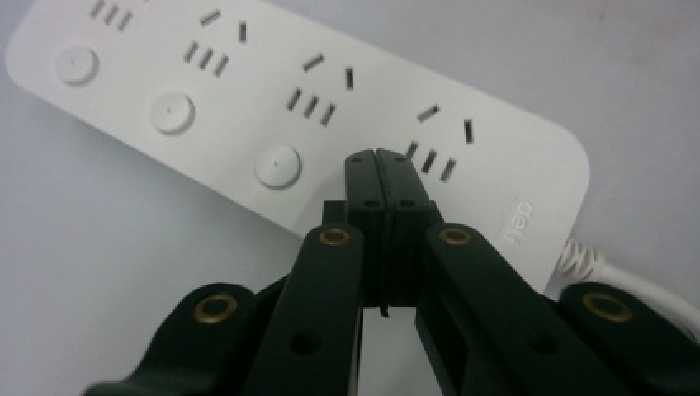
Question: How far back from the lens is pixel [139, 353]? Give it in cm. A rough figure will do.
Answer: I'd estimate 14 centimetres.

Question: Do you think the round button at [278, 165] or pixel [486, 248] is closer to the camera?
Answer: Pixel [486, 248] is closest.

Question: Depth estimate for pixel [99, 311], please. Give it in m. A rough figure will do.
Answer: Looks like 0.14 metres.

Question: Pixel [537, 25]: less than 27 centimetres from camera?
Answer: yes

